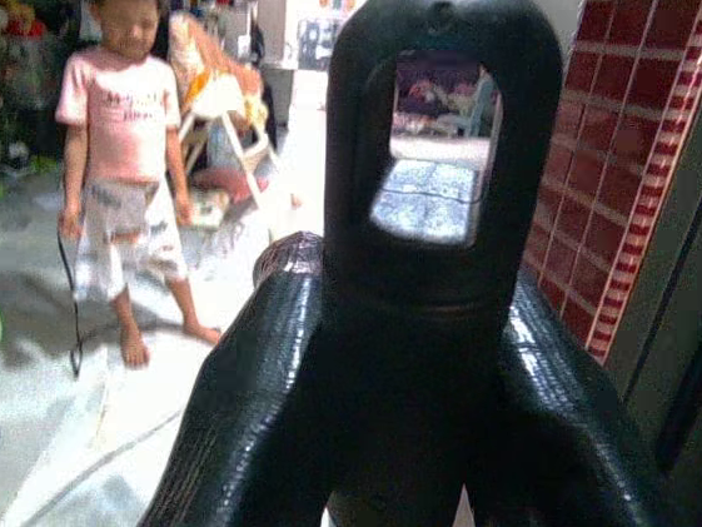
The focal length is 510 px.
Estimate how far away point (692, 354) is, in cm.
52.8
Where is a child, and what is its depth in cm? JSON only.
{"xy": [118, 105], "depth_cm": 115.8}
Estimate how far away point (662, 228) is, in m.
0.47
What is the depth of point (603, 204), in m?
0.52
